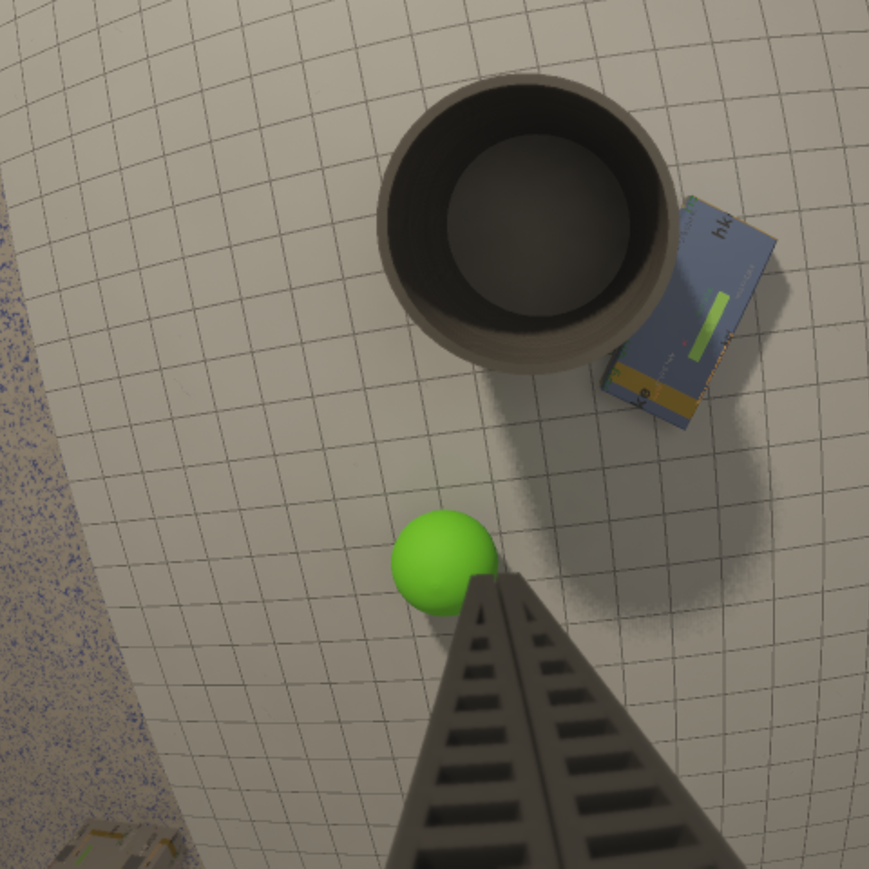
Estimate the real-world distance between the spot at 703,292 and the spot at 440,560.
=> About 138 millimetres
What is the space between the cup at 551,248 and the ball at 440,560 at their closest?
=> About 75 millimetres
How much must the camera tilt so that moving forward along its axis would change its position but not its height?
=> About 72 degrees
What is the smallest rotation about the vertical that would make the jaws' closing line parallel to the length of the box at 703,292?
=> About 66 degrees
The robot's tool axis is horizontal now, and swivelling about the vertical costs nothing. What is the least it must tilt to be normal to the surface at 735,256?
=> About 90 degrees
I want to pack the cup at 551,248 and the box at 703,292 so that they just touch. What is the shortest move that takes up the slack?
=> About 8 millimetres
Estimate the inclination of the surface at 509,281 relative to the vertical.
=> About 90 degrees
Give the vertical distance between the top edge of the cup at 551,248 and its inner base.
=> About 82 millimetres
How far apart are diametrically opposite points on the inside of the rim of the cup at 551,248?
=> About 78 millimetres
